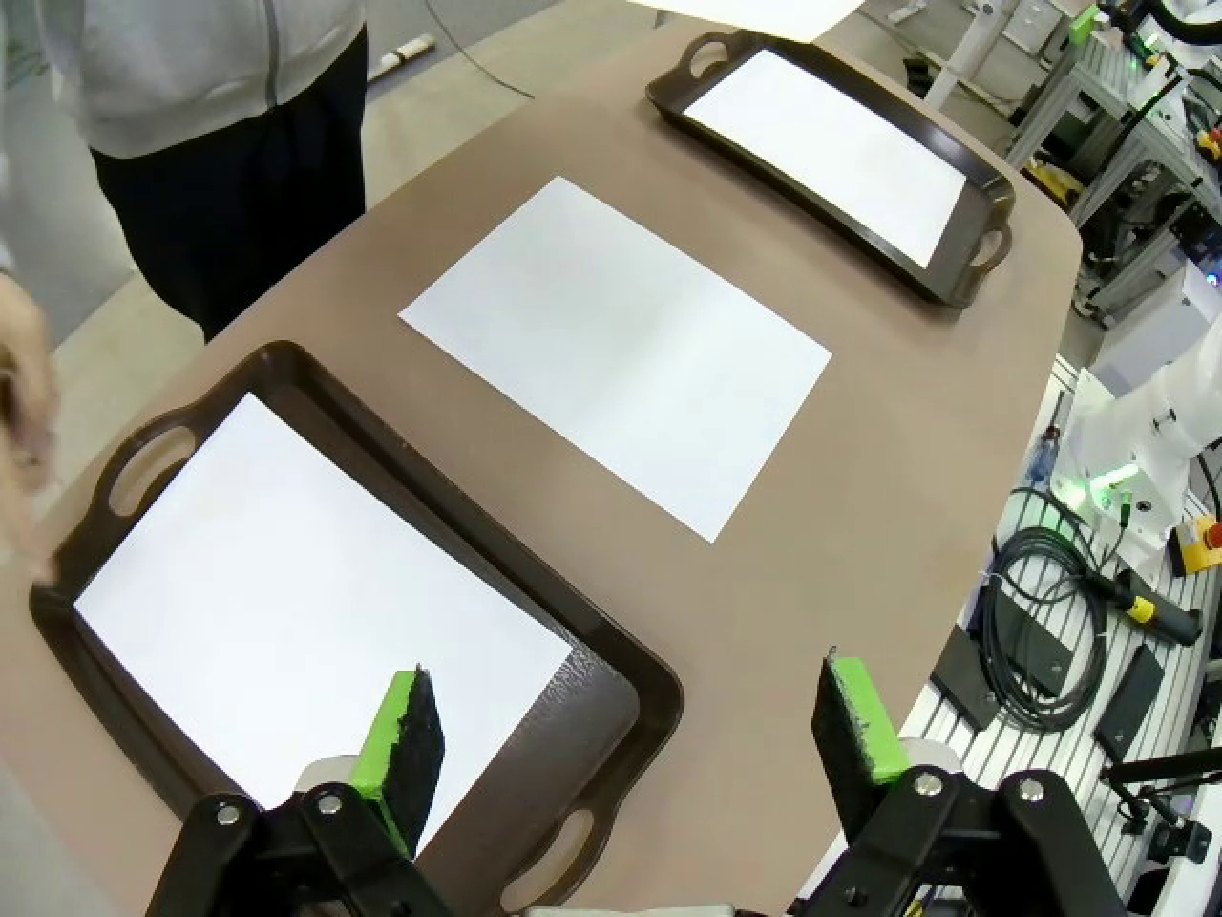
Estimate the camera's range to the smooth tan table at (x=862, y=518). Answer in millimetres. That's 518 millimetres.
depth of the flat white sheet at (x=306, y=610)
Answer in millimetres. Maybe 418 millimetres.
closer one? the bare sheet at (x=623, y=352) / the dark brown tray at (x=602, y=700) The dark brown tray is in front.
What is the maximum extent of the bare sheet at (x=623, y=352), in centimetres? 29.6 centimetres, roughly.
